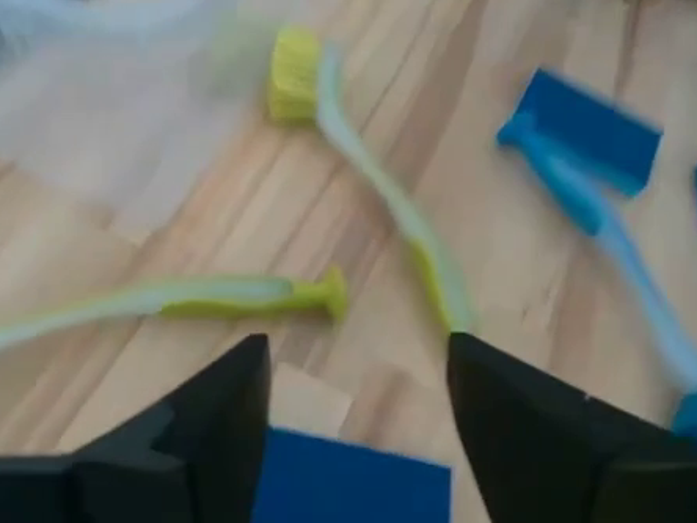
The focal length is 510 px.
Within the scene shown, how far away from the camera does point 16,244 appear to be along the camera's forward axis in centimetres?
25.3

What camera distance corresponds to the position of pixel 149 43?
0.337 metres

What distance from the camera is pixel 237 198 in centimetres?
29.8

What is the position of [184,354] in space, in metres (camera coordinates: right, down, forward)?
(-0.082, 0.046, 0.248)

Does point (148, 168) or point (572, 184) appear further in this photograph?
point (572, 184)

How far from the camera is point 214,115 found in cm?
32.2

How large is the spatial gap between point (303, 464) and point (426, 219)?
166 mm

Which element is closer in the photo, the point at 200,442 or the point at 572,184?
the point at 200,442

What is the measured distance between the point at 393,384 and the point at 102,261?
6.54 inches

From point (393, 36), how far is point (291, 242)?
20.7 cm

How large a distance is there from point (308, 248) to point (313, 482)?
126 millimetres

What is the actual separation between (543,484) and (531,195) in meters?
0.308

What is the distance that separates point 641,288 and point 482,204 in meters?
0.107

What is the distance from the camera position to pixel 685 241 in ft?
1.208

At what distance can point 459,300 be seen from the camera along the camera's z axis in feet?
0.908

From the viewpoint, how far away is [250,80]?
1.124 feet

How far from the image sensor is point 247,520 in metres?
0.083

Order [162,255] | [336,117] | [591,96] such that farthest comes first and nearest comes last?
[591,96] → [336,117] → [162,255]

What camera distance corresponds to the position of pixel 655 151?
38.7cm

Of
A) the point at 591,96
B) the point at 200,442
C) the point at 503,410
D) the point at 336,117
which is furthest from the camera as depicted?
the point at 591,96

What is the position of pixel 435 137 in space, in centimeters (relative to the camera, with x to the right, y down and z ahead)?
(6.0, -8.6, 35.9)

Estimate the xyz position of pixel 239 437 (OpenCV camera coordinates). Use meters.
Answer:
(-0.017, 0.027, 0.077)
